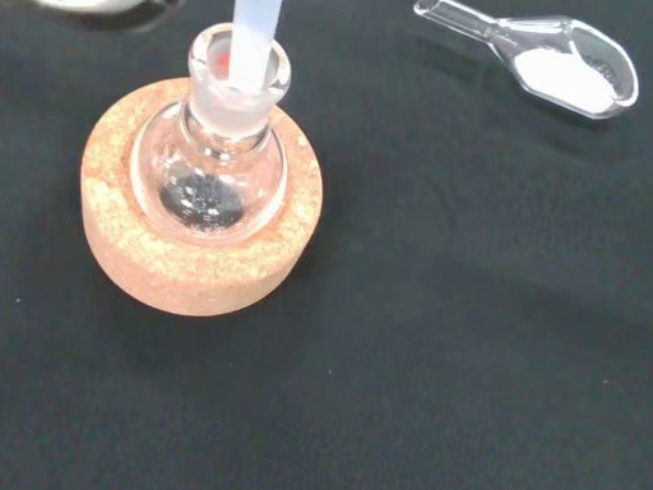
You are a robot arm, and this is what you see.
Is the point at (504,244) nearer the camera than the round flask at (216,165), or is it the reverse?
round flask at (216,165)
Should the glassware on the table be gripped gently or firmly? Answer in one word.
Gently
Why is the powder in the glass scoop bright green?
The powder in the glass scoop is actually white, not green.
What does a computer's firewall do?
Filters network traffic to block unwanted connections
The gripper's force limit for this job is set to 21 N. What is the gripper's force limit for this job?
21 N
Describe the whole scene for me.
A clear round flask sits in a cork ring on a dark surface, with a pale, translucent strip-like object at its mouth. To the upper right lies a clear glass scoop-like vessel holding white powder. Part of another object is just visible at the top left edge.
